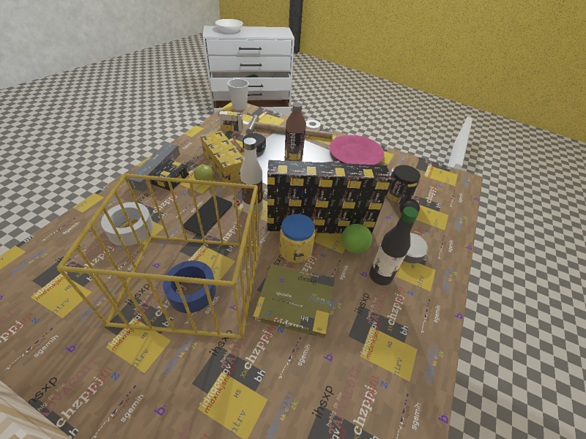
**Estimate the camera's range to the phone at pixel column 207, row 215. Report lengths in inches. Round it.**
35

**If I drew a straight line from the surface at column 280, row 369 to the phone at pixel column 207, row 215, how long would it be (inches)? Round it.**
18

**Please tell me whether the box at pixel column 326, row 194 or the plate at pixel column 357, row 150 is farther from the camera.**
plate

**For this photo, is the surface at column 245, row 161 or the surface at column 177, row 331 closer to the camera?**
surface at column 177, row 331

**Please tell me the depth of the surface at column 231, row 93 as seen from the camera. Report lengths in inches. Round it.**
51

